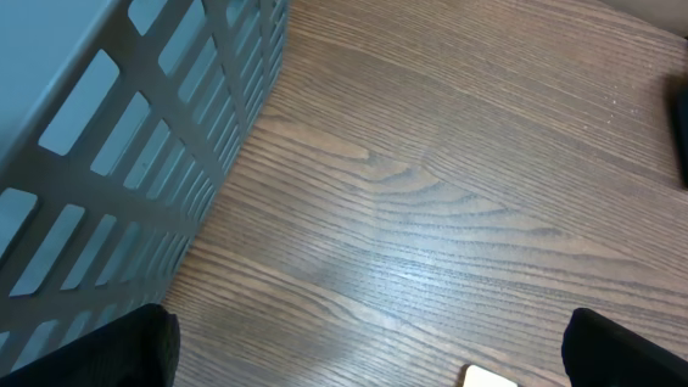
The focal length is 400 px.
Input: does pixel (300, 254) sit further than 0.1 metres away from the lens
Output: Yes.
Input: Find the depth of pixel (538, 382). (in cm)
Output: 31.9 centimetres.
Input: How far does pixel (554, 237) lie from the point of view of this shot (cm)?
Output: 34.5 centimetres.
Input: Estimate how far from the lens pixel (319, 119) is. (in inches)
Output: 13.6 inches.
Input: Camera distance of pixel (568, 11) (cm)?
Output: 39.5 centimetres.
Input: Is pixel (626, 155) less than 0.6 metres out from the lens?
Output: Yes.
